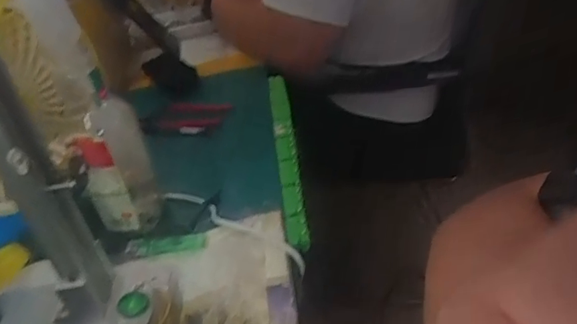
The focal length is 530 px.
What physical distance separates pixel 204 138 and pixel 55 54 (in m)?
0.253

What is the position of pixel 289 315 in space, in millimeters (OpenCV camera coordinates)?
(1, 125, 431)

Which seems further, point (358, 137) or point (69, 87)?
point (358, 137)

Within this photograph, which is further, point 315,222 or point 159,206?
point 315,222

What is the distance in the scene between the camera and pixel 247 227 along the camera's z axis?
0.504 m

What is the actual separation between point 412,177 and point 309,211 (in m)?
0.246

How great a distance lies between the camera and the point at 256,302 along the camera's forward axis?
0.440m

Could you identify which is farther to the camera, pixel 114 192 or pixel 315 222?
pixel 315 222

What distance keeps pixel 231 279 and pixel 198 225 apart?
9.2 cm

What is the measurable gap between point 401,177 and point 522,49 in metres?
0.356

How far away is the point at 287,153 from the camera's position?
23.31 inches

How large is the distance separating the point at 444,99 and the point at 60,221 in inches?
31.22

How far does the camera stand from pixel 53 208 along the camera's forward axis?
15.03 inches

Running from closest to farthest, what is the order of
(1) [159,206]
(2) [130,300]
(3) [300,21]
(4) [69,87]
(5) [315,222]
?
(2) [130,300] → (4) [69,87] → (1) [159,206] → (3) [300,21] → (5) [315,222]

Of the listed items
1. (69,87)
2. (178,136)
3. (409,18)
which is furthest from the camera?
(409,18)

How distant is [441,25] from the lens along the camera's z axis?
0.994 m

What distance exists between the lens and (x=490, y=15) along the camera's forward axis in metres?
0.909

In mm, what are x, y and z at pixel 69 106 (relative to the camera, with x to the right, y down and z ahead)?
(-203, -51, 493)

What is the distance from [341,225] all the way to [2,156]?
972 mm

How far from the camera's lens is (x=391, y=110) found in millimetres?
1001

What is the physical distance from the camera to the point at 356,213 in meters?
1.228

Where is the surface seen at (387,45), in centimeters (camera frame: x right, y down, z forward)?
(17.9, -21.0, 95.7)

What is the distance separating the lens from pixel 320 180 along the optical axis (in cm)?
116.8
